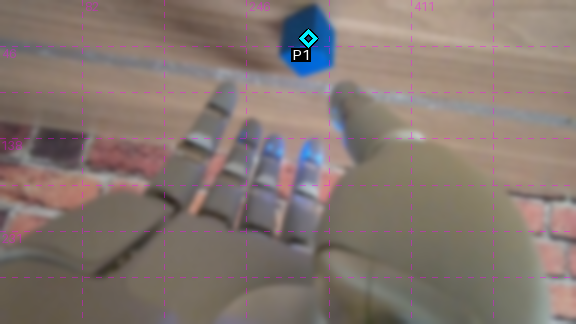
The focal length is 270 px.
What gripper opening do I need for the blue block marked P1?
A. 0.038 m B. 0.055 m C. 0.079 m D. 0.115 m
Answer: A
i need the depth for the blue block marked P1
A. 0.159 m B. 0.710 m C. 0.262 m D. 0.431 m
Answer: A
